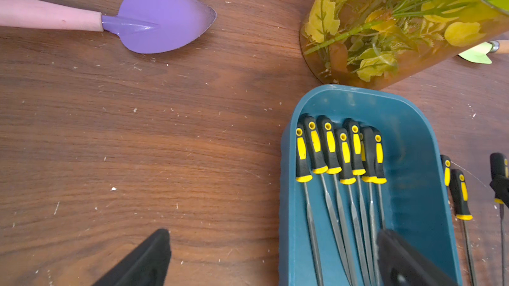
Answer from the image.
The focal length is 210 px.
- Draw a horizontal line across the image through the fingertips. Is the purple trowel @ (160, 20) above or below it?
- above
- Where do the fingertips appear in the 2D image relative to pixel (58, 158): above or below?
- below
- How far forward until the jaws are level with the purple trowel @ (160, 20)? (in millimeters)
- roughly 197 millimeters
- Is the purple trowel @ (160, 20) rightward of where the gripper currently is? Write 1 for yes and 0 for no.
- 0
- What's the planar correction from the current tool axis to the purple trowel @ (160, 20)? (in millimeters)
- 125 millimeters to the left / 66 millimeters up
